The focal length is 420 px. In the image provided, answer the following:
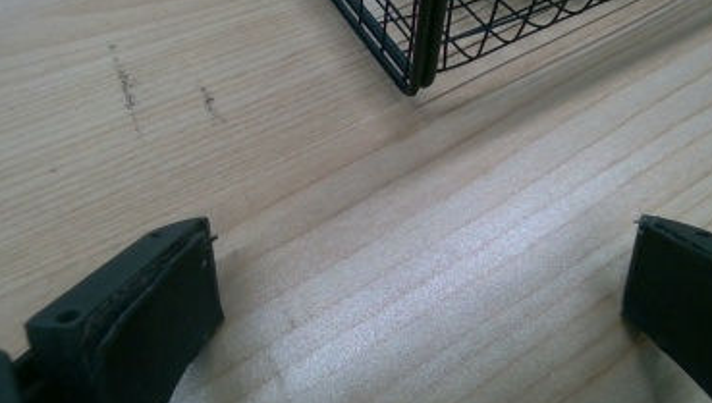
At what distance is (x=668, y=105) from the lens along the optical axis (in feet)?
0.395

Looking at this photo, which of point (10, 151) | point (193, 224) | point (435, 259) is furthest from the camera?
point (10, 151)

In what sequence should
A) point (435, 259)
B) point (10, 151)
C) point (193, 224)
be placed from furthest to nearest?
point (10, 151)
point (435, 259)
point (193, 224)

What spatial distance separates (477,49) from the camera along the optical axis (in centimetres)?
13.5

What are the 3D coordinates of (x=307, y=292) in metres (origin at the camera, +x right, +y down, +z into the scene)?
(-0.011, 0.022, 0.100)

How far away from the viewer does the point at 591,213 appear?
105 millimetres

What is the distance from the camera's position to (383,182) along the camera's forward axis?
0.371 feet

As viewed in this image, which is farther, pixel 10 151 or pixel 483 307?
pixel 10 151

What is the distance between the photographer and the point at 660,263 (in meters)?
0.074

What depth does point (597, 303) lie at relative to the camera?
95 millimetres

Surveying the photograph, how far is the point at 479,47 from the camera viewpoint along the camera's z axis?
0.128m

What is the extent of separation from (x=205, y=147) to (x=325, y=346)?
6.5 centimetres

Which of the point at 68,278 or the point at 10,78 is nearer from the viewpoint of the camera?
the point at 68,278

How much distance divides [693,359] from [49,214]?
0.486 ft

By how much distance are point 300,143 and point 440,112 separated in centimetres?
4.2

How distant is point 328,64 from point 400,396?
9.8cm

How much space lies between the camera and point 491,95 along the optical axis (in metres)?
0.125

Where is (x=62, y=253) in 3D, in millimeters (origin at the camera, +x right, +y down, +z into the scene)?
(-73, 13, 107)

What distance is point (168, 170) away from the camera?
4.63 inches

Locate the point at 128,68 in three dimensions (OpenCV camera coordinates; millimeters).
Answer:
(-72, -42, 136)

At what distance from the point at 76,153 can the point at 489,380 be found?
124mm

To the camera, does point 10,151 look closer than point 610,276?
No

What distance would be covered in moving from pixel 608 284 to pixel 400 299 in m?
0.050
